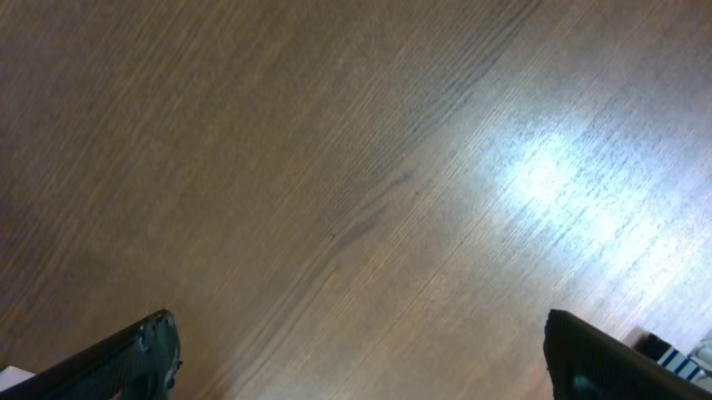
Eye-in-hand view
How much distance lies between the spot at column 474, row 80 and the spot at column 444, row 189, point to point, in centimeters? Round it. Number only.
9

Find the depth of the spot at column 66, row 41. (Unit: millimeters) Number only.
232

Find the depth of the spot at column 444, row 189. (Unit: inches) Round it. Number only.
12

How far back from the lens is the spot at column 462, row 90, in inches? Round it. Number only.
11

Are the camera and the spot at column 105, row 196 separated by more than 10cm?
Yes.

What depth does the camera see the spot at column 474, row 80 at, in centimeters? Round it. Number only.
28

